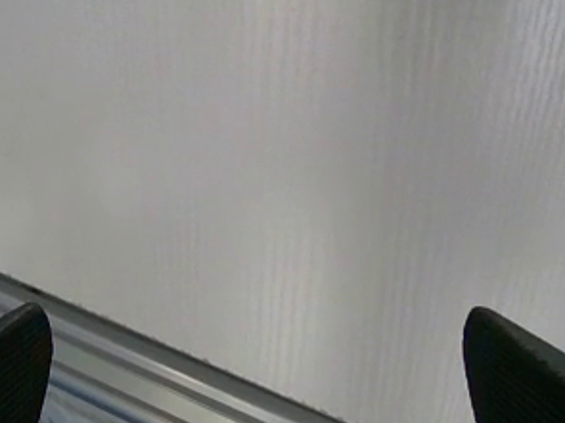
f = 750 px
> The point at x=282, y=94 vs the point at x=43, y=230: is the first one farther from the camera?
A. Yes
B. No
B
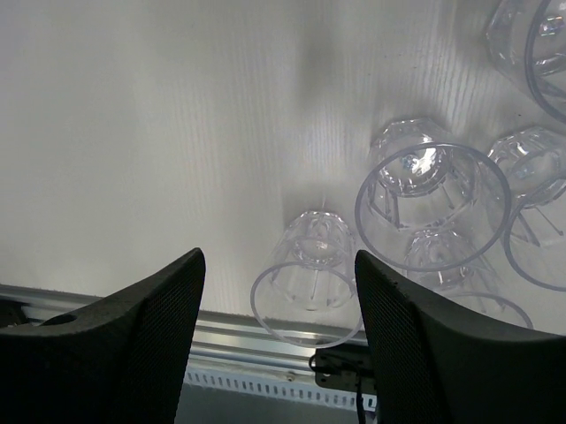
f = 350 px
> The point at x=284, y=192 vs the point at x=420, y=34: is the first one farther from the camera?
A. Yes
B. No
A
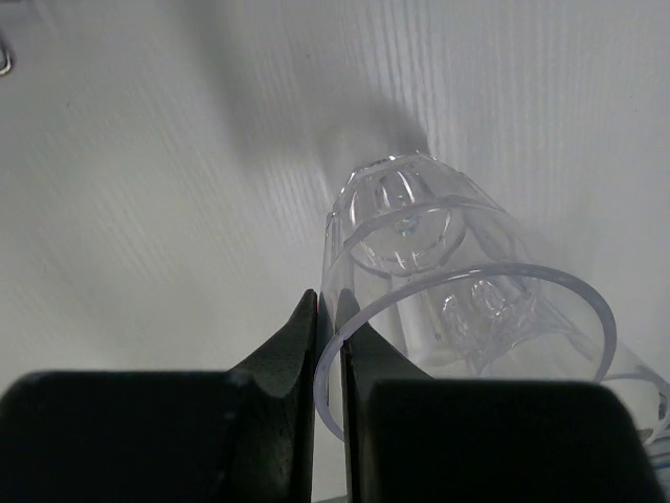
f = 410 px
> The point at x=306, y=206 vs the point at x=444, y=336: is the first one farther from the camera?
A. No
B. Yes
A
